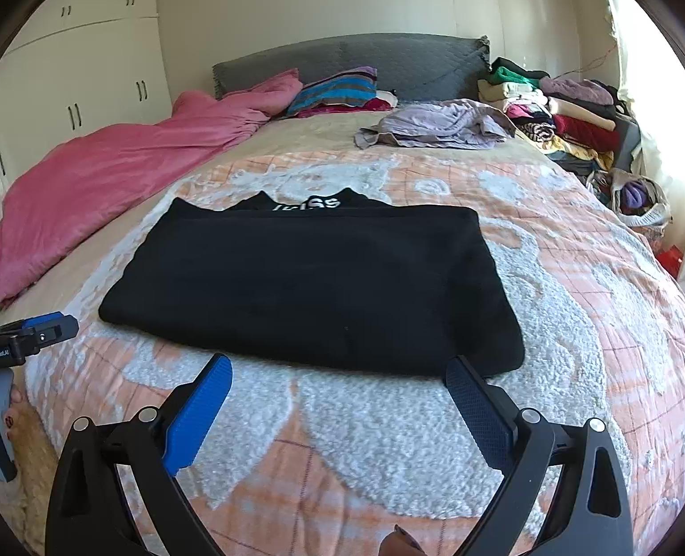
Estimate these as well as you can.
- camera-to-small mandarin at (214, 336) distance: Not in this picture
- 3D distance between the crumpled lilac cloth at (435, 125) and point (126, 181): 91 cm
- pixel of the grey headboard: (385, 62)
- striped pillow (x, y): (337, 92)
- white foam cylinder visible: N
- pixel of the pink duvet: (119, 169)
